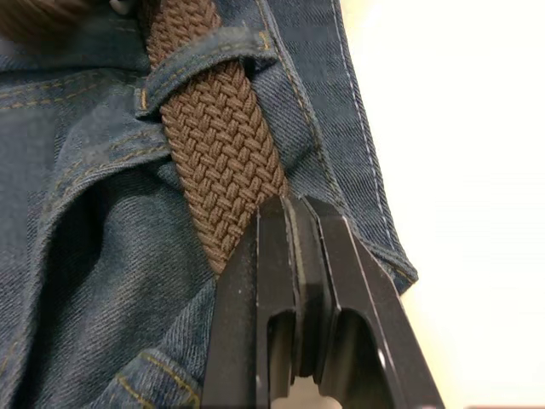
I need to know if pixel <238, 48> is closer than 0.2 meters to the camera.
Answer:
yep
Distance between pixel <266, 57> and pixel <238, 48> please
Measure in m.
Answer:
0.009 meters
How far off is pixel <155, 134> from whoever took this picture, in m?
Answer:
0.102 meters
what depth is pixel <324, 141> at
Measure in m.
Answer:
0.103 meters
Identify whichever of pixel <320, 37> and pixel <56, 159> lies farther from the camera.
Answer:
pixel <320, 37>
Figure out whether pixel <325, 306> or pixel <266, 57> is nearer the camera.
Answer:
pixel <325, 306>
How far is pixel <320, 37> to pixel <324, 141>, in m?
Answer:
0.049 meters
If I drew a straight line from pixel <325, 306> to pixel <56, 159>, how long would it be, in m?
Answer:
0.094 meters
